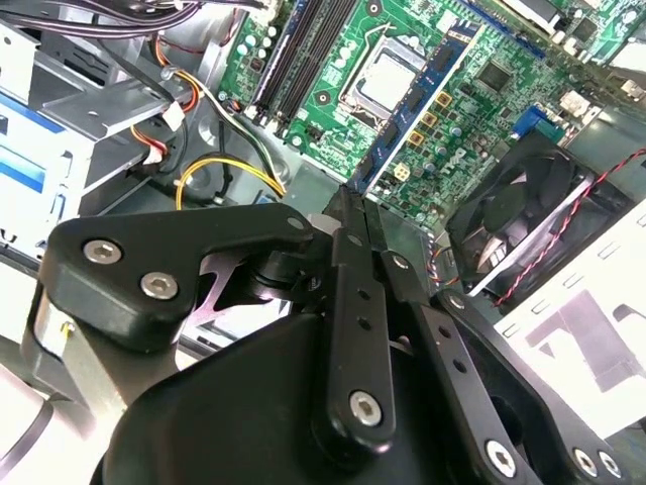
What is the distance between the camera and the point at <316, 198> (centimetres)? 32 cm.
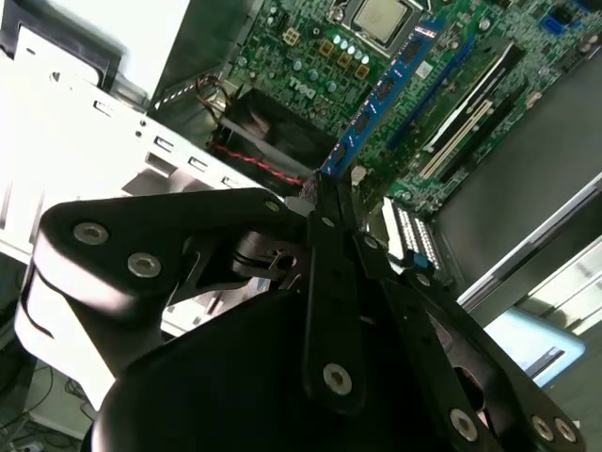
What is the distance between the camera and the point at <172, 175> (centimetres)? 41 cm.
